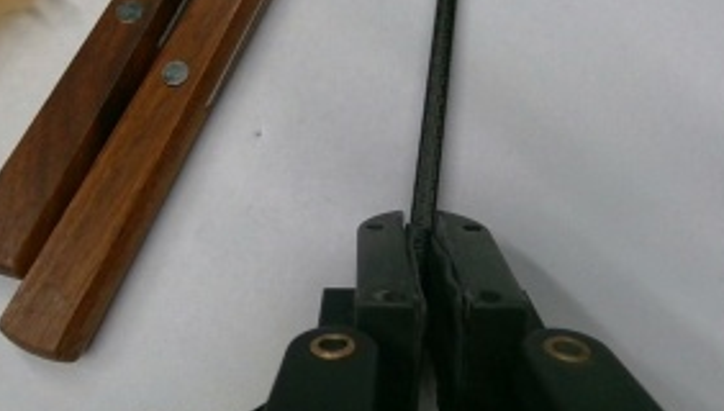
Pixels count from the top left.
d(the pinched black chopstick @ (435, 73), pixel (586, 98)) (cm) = 3
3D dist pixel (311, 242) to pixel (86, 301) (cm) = 5
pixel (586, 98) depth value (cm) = 12
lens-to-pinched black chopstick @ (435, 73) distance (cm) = 13
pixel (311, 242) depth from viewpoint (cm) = 12
